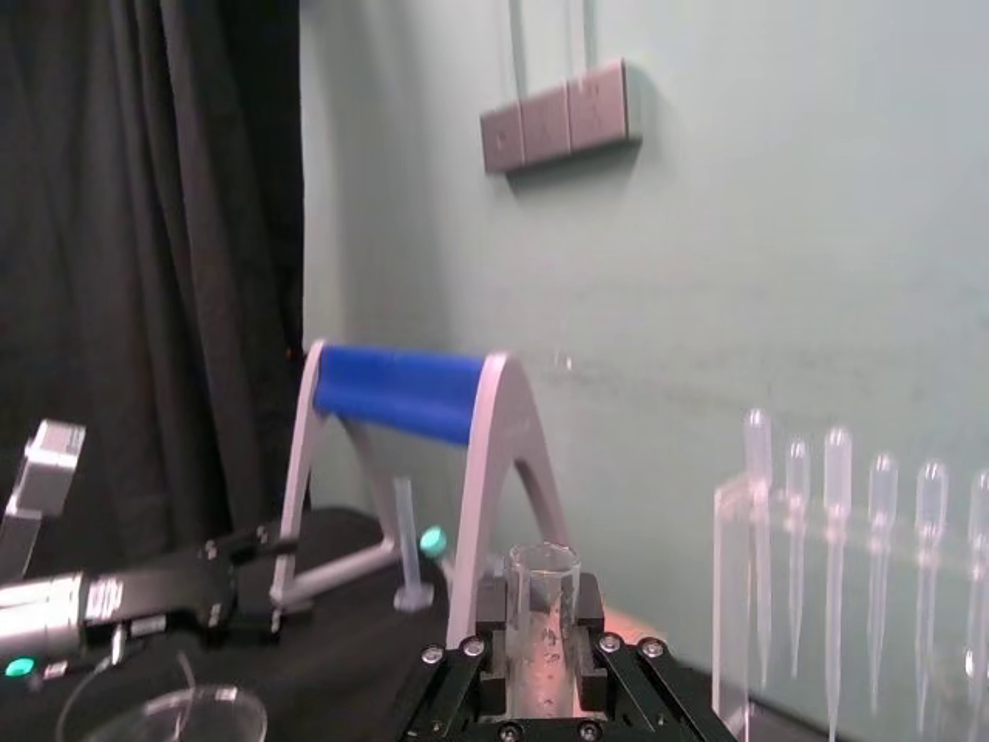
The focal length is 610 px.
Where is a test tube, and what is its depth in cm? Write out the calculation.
Location: (550, 617)
Opposite edges: (509, 630), (570, 630)
Span in pixels = 570 - 509 = 61 px
Actual span ≈ 1.5 cm
Depth = focal length × actual span / span in pixels = 610 × 1.5 / 61 = 15.0 cm
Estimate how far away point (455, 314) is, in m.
1.086
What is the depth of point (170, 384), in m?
1.030
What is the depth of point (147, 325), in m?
1.038
